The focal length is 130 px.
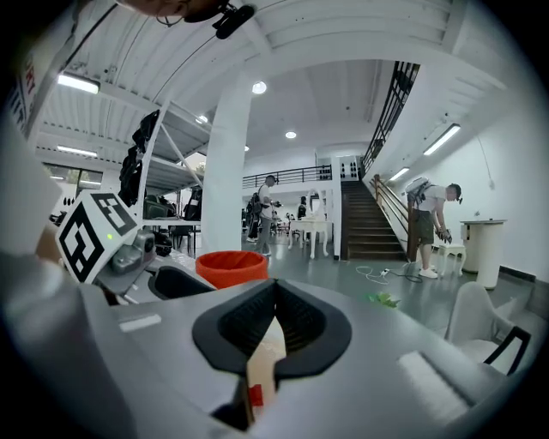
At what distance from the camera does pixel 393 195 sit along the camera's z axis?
2636 millimetres

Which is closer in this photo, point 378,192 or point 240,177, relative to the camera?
point 240,177

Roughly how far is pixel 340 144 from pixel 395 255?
6.03 meters

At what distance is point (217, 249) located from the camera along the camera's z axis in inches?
34.70

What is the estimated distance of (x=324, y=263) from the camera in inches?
86.28

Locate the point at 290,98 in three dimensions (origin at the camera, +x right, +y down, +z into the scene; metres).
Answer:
(0.492, -4.697, 4.095)

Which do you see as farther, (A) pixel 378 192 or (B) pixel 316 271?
(A) pixel 378 192

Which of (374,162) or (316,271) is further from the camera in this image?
(374,162)

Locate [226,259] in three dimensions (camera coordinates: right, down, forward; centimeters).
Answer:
(-16.3, 14.0, 38.5)

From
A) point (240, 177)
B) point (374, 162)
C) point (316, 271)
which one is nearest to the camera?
point (240, 177)

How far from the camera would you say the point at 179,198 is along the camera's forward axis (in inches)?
190.46

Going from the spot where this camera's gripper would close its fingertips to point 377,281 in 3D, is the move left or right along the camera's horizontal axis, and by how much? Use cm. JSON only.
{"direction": "right", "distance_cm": 129.5}

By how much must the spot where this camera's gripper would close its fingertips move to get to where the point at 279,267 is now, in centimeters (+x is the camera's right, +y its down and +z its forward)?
(2.8, 83.4, 202.5)

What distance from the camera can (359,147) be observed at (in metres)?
5.57

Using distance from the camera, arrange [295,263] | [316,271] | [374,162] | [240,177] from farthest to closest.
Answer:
[374,162] → [295,263] → [316,271] → [240,177]

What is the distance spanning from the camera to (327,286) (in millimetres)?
1397

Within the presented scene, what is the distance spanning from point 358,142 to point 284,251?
21.613ft

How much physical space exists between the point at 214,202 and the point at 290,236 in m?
2.68

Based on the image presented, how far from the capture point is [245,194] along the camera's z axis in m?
7.00

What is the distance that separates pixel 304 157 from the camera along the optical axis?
6.38m

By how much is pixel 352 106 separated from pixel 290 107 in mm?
2728

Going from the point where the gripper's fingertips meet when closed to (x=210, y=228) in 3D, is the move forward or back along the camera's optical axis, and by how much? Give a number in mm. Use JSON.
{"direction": "forward", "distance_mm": 792}

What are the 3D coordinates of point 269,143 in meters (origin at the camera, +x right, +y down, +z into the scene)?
(-0.456, -3.986, 6.596)

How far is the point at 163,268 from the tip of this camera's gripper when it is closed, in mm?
143

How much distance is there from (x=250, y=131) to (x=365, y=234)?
6.88 metres

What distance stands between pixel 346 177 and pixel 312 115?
361.5 cm

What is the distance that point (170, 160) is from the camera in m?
1.46
